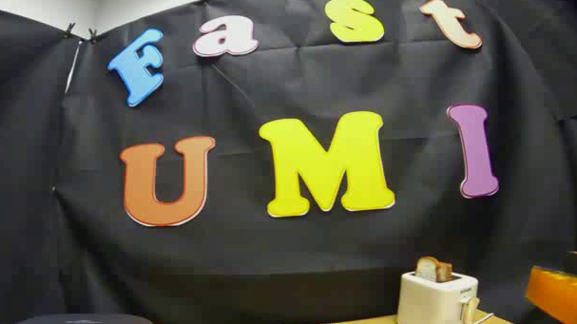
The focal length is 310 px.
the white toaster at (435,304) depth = 47.3 cm
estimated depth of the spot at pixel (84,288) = 72.3 cm
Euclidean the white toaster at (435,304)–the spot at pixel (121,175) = 90.0 cm
